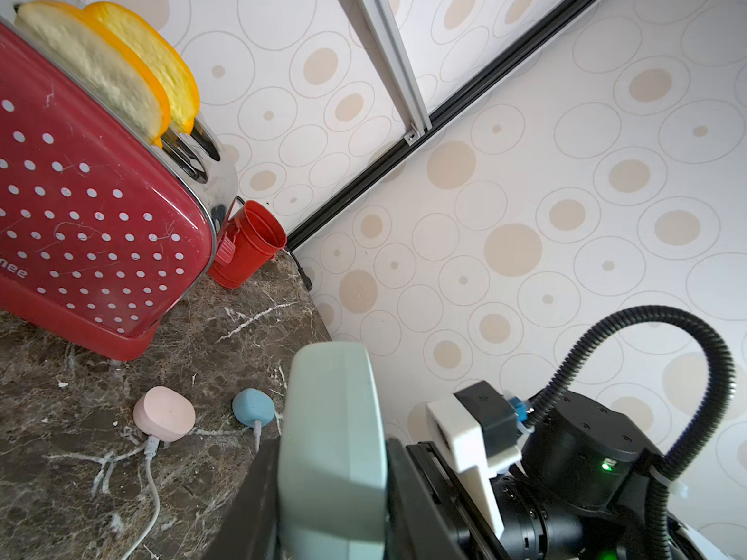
the blue oval case located at [253, 407] grip opening: 2.2 in
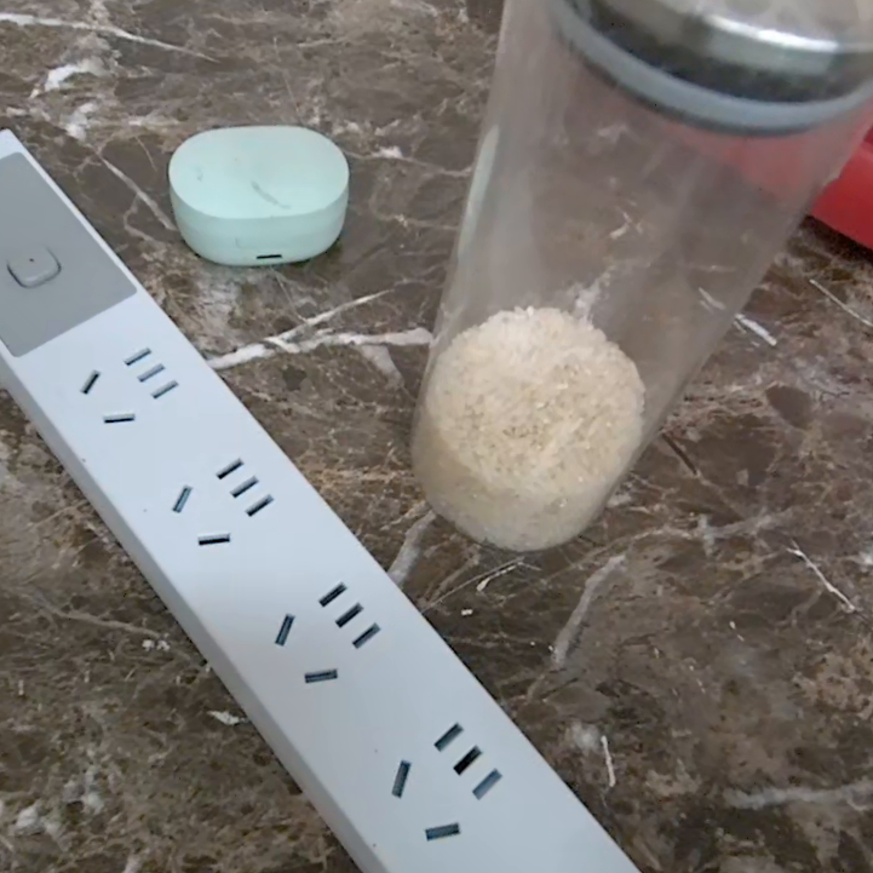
the mint case located at [256, 193] grip opening: 2.3 in
